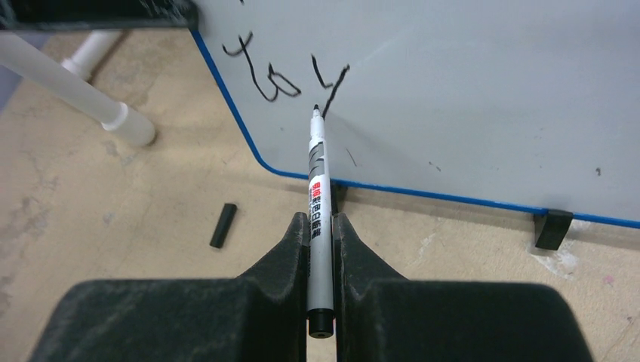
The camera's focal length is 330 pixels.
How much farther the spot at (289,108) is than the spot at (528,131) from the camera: 49 millimeters.
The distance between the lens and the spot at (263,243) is 286 millimeters.
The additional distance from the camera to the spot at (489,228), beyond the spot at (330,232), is 106 millimeters.
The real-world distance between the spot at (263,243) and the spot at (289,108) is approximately 127 millimeters.
